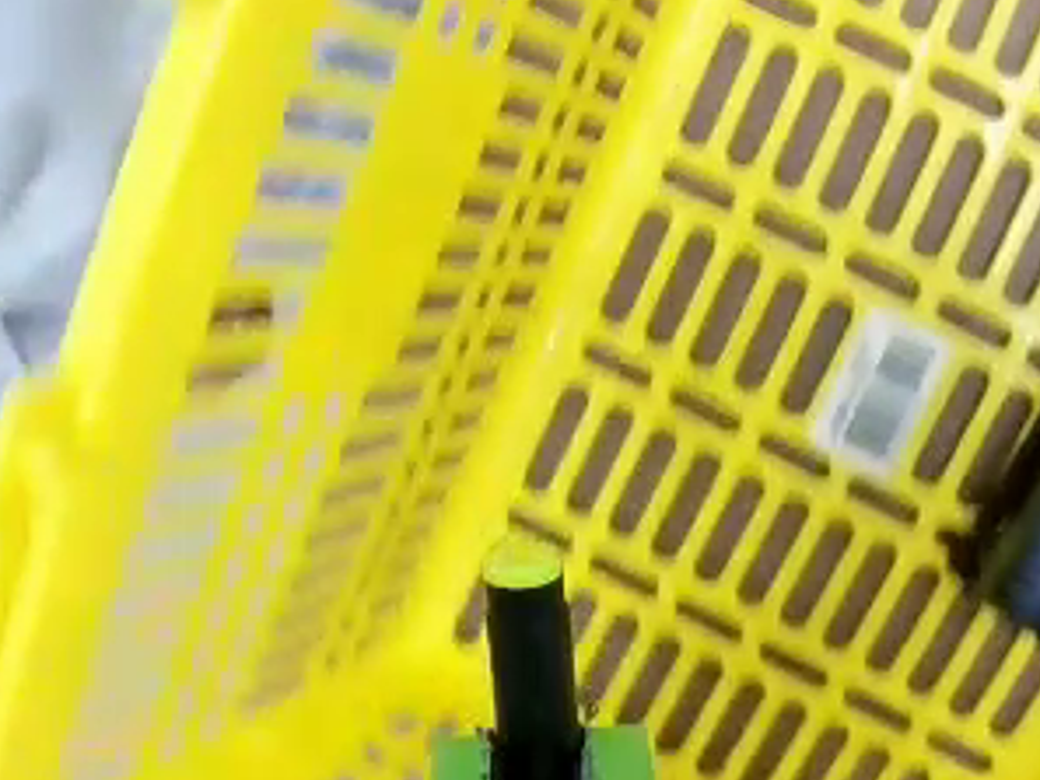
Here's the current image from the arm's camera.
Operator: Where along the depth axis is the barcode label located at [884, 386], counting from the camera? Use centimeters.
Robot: About 32.7 centimeters.
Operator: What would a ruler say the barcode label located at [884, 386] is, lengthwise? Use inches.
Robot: close to 1.6 inches
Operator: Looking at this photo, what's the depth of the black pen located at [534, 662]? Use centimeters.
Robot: Roughly 13.9 centimeters from the viewpoint.
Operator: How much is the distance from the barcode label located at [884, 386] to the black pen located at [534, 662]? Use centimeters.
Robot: About 22.0 centimeters.
